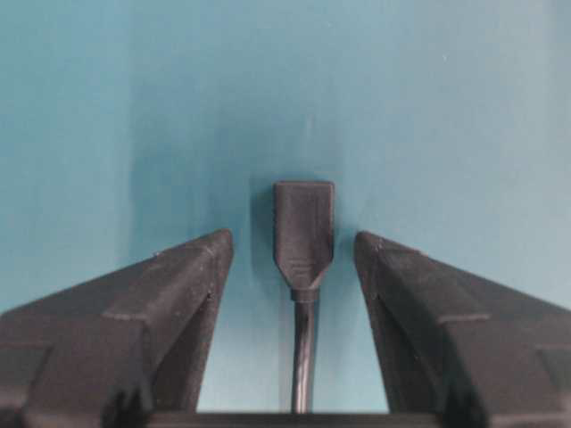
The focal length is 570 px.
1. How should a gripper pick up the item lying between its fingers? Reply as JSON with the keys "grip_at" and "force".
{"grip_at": "the sides of the wider head", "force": "gentle"}
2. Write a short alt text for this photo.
Dark thin-stemmed object between gripper fingers
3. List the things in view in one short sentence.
There are two dark gripper fingers and a dark object with a wide head and a thin stem, on a blue surface.
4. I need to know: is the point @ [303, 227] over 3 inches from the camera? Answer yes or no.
Yes.
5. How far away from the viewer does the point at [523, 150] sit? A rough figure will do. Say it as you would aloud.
Six inches.
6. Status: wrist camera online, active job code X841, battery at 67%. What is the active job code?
X841
